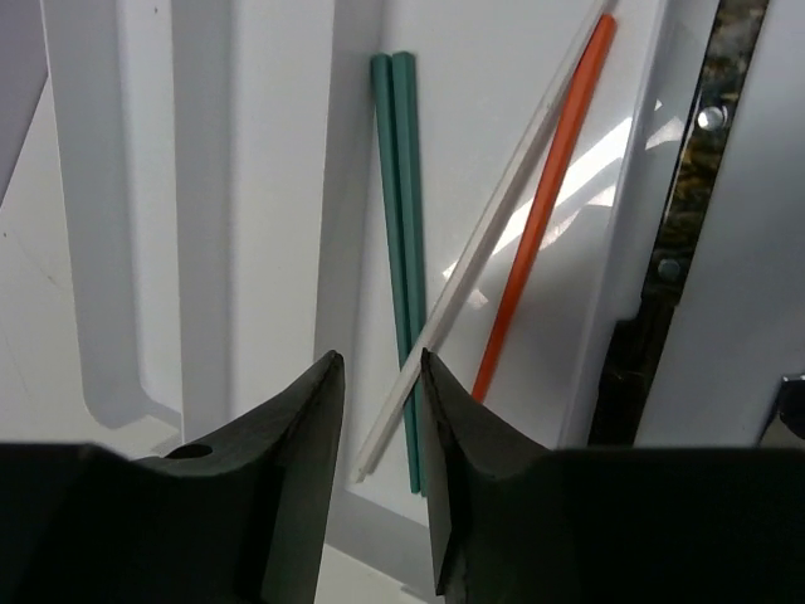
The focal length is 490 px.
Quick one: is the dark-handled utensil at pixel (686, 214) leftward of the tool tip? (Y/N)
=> N
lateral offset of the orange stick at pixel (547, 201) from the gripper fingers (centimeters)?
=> 5.8 centimeters to the right to line up with the orange stick at pixel (547, 201).
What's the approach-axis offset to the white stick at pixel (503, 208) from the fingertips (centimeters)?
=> It's 6.6 centimeters.
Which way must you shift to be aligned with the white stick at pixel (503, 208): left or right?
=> Pretty sure it's right.
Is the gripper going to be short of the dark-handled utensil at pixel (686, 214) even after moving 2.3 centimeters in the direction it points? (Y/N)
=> Y
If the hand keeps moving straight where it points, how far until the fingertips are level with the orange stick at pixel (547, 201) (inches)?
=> The orange stick at pixel (547, 201) is 2.4 inches ahead.
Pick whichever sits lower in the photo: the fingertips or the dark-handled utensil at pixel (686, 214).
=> In the photo, the fingertips appear lower than the dark-handled utensil at pixel (686, 214).
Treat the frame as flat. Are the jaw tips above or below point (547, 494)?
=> The jaw tips appear above point (547, 494) in the frame.
